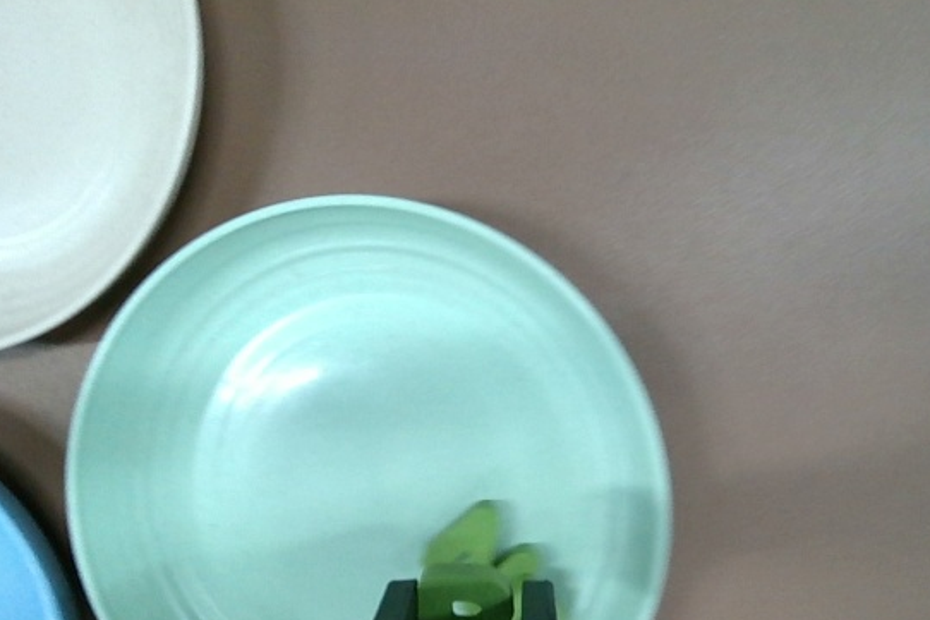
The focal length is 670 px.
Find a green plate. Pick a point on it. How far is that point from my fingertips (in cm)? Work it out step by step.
Where the fingertips would meet: pixel (469, 613), depth: about 16.4 cm
Green plate: pixel (344, 370), depth: about 23.1 cm
Ahead = object depth - fingertip depth = 23.1 - 16.4 = 6.7 cm
Right of the fingertips: about -4.8 cm
Down from the fingertips: about -6.0 cm
Distance = sqrt(ahead^2 + right^2 + down^2) = sqrt(6.7^2 + (-4.8)^2 + (-6.0)^2) = 10.2 cm
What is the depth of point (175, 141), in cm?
21.2
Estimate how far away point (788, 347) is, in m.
0.220
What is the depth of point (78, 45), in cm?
22.9
